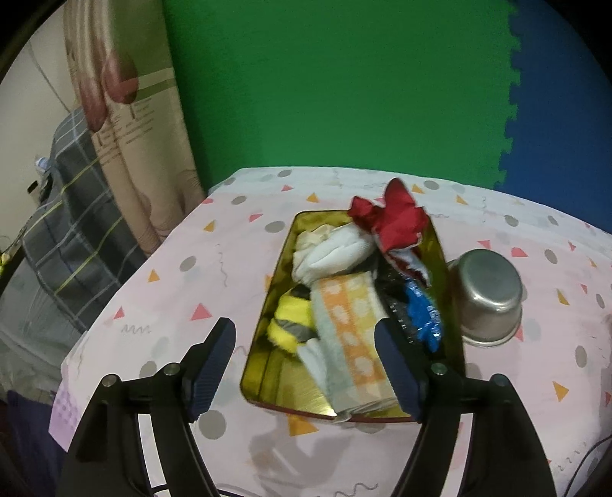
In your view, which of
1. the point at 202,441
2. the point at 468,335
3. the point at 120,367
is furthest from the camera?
the point at 120,367

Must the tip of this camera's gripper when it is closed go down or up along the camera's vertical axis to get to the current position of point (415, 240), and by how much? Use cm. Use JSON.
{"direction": "up", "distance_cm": 4.8}

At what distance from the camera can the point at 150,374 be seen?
0.713 ft

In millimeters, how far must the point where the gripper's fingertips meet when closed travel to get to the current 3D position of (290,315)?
85

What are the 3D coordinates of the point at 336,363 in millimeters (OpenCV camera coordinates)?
(23, 73, 155)

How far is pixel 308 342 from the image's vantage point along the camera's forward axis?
0.643 ft

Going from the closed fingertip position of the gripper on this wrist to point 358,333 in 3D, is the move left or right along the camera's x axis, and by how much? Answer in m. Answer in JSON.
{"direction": "right", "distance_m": 0.043}

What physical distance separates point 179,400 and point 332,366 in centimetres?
12.0

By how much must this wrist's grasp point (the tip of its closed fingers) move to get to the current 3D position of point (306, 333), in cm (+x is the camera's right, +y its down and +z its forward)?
(0.2, 3.1, 7.4)

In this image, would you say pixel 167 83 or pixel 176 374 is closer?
pixel 176 374

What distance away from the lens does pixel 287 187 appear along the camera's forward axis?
45.7 centimetres

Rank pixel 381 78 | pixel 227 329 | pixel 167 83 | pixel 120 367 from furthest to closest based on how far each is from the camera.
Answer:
pixel 167 83 → pixel 381 78 → pixel 120 367 → pixel 227 329

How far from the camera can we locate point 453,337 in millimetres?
164

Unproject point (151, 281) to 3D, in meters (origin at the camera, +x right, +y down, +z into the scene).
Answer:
(-0.255, 0.036, 0.332)

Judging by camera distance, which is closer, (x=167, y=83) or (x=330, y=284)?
(x=330, y=284)

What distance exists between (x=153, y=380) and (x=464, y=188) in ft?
1.683

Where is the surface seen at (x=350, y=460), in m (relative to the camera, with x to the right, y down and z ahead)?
(0.039, 0.169, 0.142)

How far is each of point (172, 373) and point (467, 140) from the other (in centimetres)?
52.4

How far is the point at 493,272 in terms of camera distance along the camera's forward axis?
0.196 m

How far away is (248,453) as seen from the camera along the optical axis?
0.511 ft

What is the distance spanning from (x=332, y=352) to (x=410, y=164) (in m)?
0.414

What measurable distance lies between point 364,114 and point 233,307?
41.6 cm

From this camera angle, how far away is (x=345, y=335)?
0.561ft

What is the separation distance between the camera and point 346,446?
152 mm

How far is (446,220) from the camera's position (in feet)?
1.060

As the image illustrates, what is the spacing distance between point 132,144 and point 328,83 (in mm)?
408

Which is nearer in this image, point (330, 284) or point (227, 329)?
point (227, 329)
